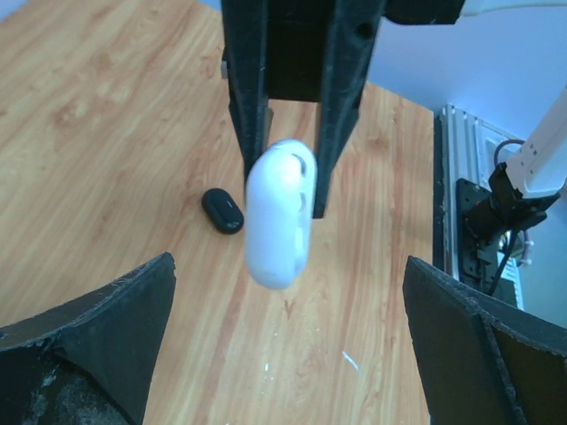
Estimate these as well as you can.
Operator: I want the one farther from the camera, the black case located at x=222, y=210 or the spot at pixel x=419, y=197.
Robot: the spot at pixel x=419, y=197
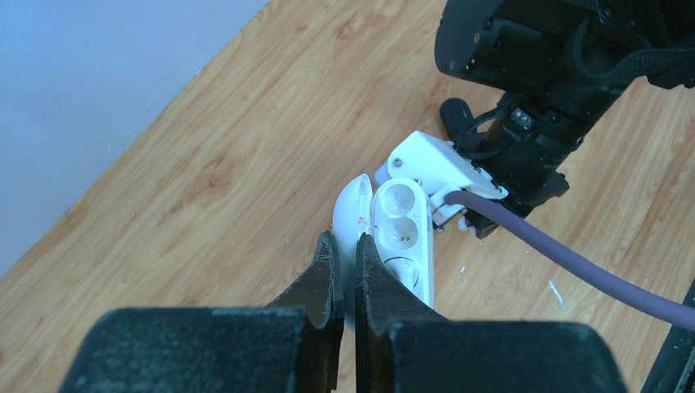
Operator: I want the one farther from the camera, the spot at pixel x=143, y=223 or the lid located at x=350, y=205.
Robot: the spot at pixel x=143, y=223
